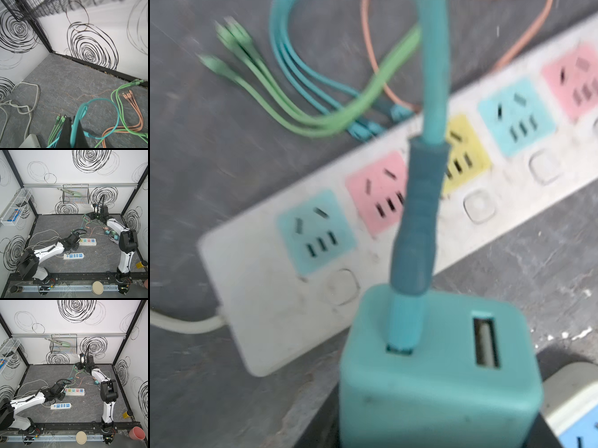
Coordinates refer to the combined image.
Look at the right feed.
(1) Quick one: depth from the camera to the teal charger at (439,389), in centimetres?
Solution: 5.6 centimetres
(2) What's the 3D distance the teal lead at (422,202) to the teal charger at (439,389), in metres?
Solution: 0.033 metres
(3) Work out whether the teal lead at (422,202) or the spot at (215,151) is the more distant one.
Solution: the spot at (215,151)
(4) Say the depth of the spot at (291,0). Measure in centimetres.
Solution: 22.2 centimetres
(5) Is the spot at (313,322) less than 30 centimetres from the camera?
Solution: yep
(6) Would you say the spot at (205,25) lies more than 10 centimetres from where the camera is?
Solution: yep
